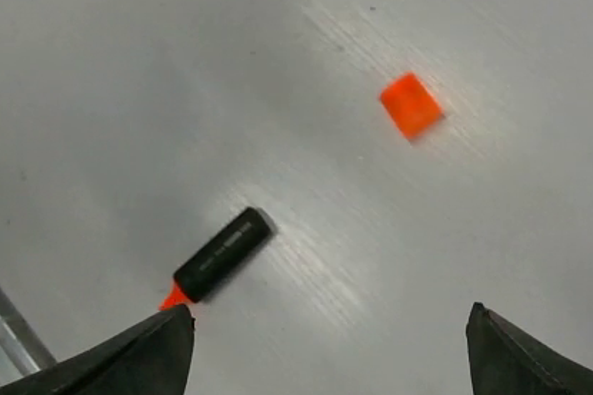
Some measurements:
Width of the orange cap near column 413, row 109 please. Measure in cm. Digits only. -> 2.6
